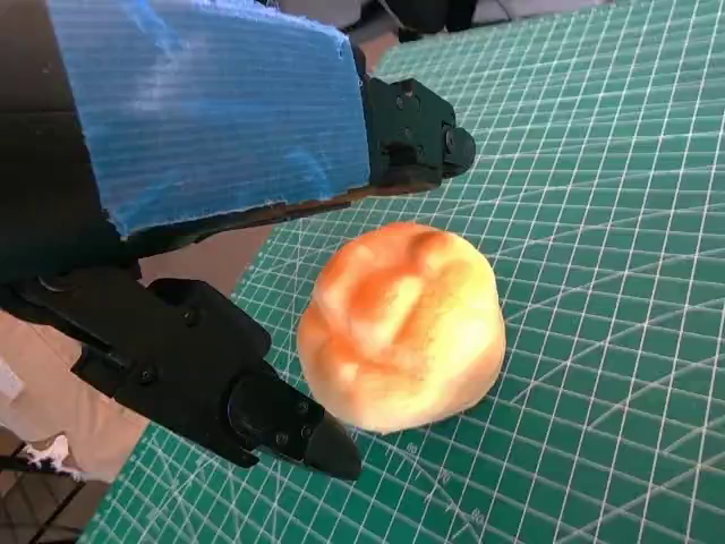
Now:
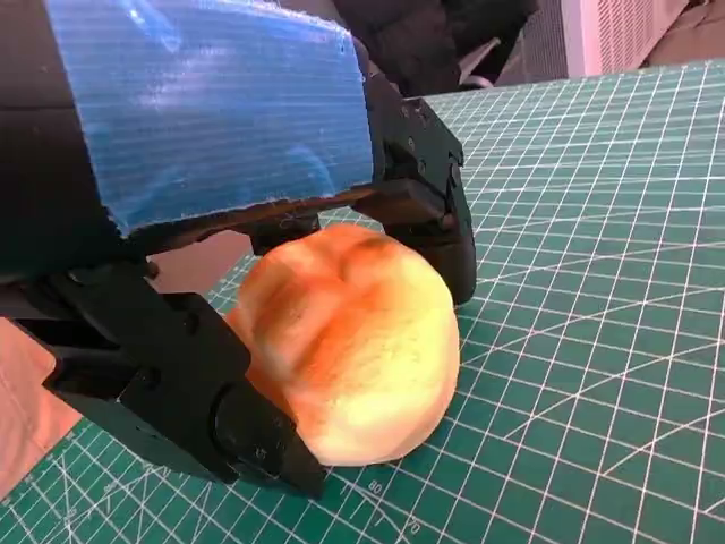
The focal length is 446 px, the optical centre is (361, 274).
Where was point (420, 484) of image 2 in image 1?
[479, 432]
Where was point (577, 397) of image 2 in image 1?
[606, 345]
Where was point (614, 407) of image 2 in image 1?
[638, 352]
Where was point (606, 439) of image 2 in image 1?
[631, 379]
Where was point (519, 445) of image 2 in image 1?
[560, 389]
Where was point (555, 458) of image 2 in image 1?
[589, 397]
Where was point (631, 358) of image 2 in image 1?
[652, 308]
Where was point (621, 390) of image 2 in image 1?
[643, 337]
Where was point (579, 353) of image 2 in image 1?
[606, 305]
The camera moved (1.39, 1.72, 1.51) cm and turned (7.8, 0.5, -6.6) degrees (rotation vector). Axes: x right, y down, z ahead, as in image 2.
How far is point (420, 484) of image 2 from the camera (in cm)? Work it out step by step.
Same point in image 1: (479, 432)
Lens distortion: small
Corrected for the turn = (479, 432) rotated by (-7.8, -0.5, 6.6) degrees = (458, 517)
Disparity in x = 458 - 420 = 38 px
Pixels from centre = 458 - 361 = 97 px
Depth = (focal length × move right - pixels from centre × move ahead) / disparity = (446 × 1.39 - 97 × 1.51) / 38 = (619.94 - 146.47) / 38 = 473.47 / 38 = 12.5 cm
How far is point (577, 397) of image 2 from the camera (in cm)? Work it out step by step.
Same point in image 1: (606, 345)
Lens distortion: small
Corrected for the turn = (606, 345) rotated by (-7.8, -0.5, 6.6) degrees = (596, 437)
Disparity in y = 437 - 397 = 40 px
Pixels from centre = 437 - 274 = 163 px
Depth = (focal length × move down - pixels from centre × move ahead) / disparity = (446 × 1.72 - 163 × 1.51) / 40 = (767.12 - 246.13) / 40 = 520.99 / 40 = 13.0 cm
